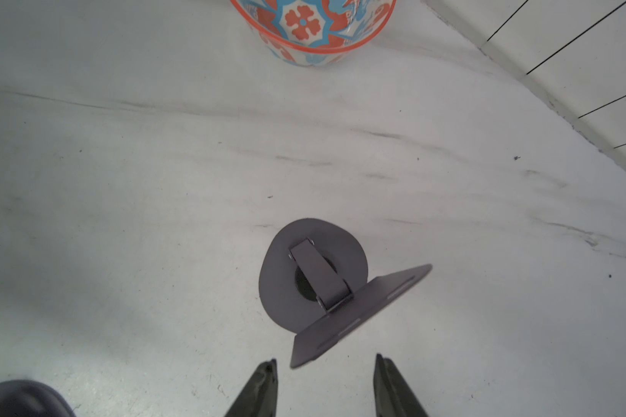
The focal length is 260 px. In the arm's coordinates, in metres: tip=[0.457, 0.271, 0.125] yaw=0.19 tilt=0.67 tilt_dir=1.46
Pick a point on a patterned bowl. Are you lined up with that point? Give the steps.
Patterned bowl: pixel (309, 32)
Going straight down, the gripper lands at: (293, 325)
Error right in the picture ~ 0.005 m
Error up in the picture ~ 0.216 m
Picture right, in the arm's axes = (cos(yaw), sin(yaw)) = (cos(0.19), sin(0.19)) = (0.982, 0.189)
Picture up, in the arm's axes = (-sin(yaw), cos(yaw)) = (-0.189, 0.982)
Move = error right * picture right + error up * picture up = 0.005 * (0.982, 0.189) + 0.216 * (-0.189, 0.982) = (-0.036, 0.213) m
New position = tip + move = (0.457, 0.271) + (-0.036, 0.213) = (0.421, 0.484) m
Distance to move = sqrt((-0.036)**2 + 0.213**2) = 0.216 m
Lined up (within 0.02 m)? 0.216 >= 0.02, so no
